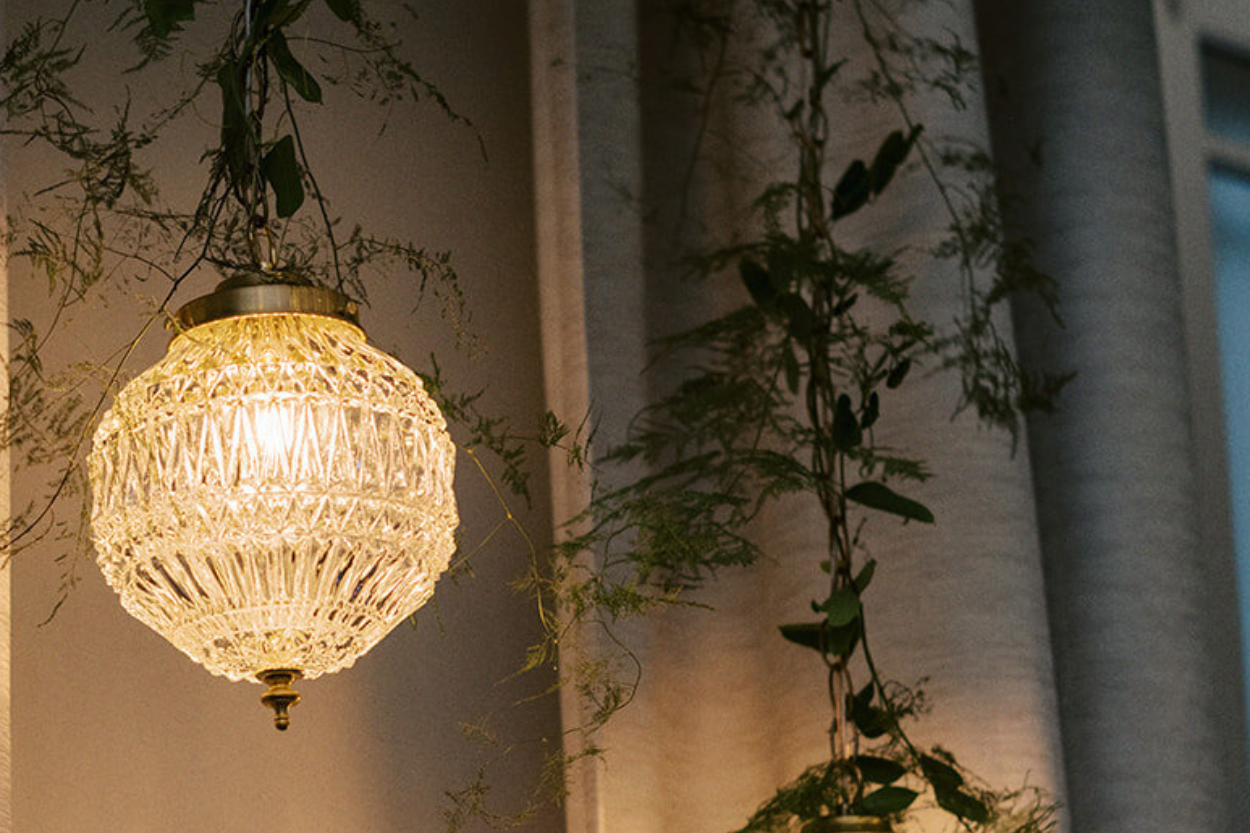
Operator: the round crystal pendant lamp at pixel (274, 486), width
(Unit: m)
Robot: About 0.20 m, judging by the image.
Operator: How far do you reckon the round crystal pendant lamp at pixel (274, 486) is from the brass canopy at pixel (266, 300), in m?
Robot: My estimate is 0.11 m.
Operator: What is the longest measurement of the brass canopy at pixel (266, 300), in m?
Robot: Roughly 0.10 m at its longest.
